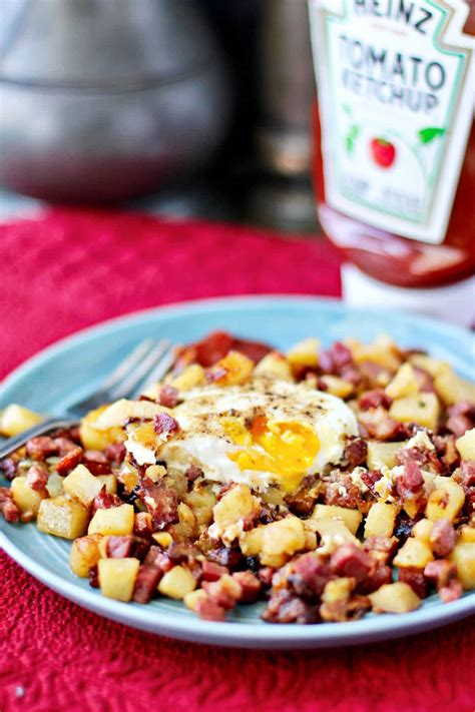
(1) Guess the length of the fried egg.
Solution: 10 centimeters
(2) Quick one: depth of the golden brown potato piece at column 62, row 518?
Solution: 58 centimeters
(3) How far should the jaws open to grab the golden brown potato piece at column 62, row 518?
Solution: 2 centimeters
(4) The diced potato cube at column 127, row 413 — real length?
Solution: 3 centimeters
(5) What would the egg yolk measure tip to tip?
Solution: 4 centimeters
